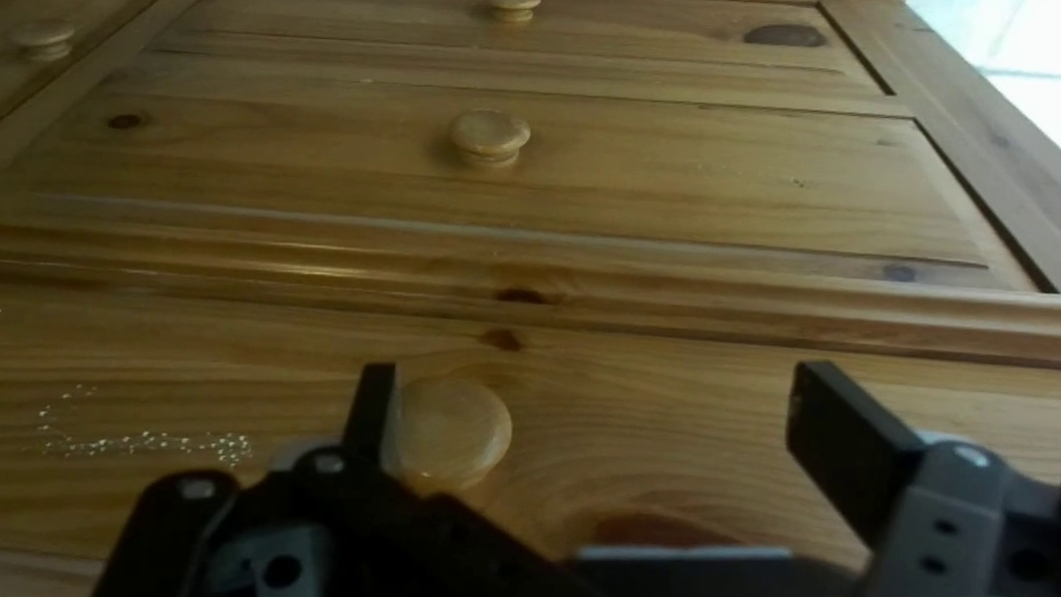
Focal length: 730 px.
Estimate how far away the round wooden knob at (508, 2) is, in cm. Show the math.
Real size: about 4.0 cm
Endpoints: (489, 2), (539, 2)
Size in the image = 539 - 489 = 50 px
Depth = focal length * real size / size in the image = 730 * 4.0 / 50 = 58.4 cm
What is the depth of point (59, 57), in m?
0.515
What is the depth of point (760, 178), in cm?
40.2
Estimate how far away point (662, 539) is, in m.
0.232
